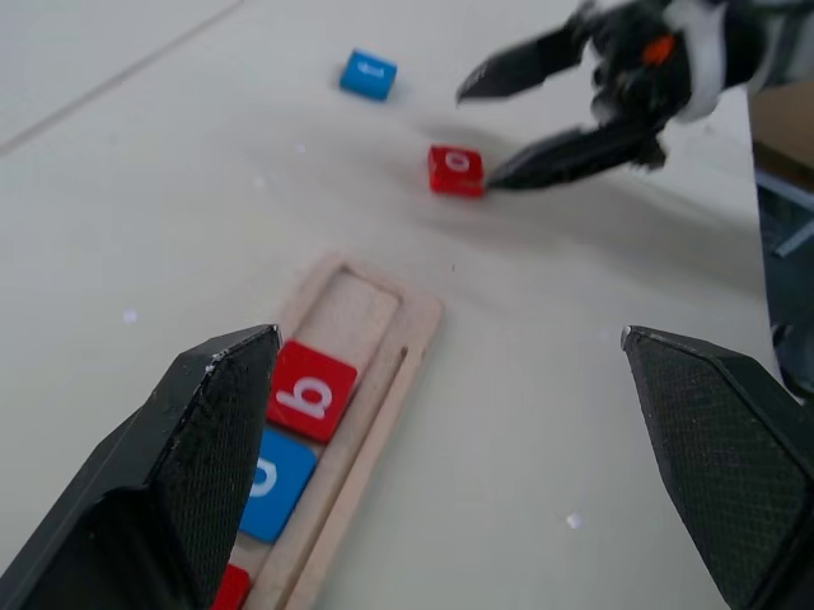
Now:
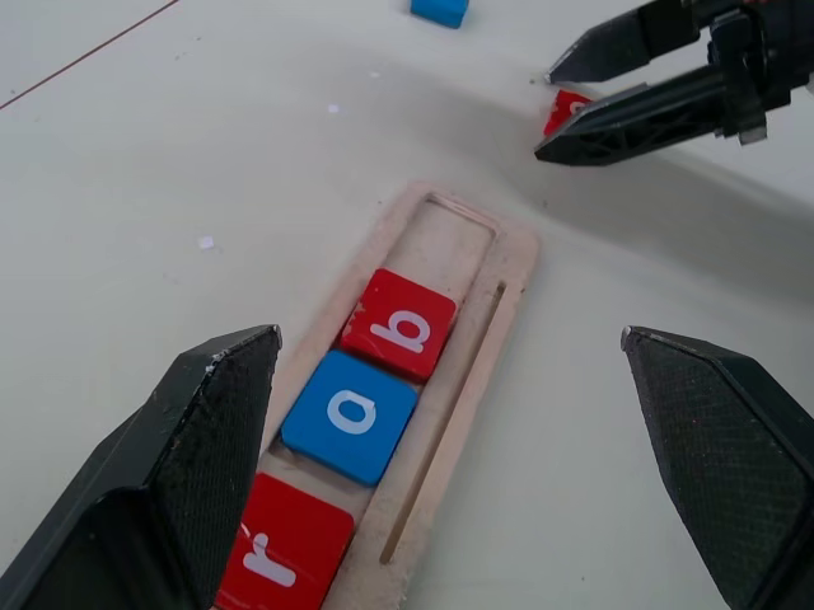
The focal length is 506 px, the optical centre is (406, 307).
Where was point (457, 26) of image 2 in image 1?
[383, 98]
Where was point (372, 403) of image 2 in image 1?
[273, 466]
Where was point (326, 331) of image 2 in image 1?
hidden
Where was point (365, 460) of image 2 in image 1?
[264, 520]
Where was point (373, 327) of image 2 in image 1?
[278, 395]
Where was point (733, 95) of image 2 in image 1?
moved
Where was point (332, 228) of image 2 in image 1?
[251, 298]
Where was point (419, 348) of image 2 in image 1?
[320, 414]
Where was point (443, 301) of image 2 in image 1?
[345, 368]
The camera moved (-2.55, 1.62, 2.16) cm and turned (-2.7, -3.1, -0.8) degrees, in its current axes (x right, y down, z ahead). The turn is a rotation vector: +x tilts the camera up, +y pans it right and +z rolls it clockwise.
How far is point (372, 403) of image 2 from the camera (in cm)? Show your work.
Same point in image 1: (273, 466)
Lens distortion: small
Corrected for the turn = (273, 466) rotated by (2.7, 3.1, 0.8) degrees = (301, 437)
Parallax in x = 301 - 372 = -71 px
Pixels from centre = 301 - 406 = -105 px
Depth = (focal length × move right - pixels from centre × move ahead) / parallax = (506 × (-2.55) - (-105) × 2.16) / (-71) = (-1290.3 - (-226.8)) / (-71) = -1063.5 / (-71) = 15.0 cm
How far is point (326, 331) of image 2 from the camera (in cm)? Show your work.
Same point in image 1: hidden, so can't triangulate
Depth by eye ≈ 16.6 cm
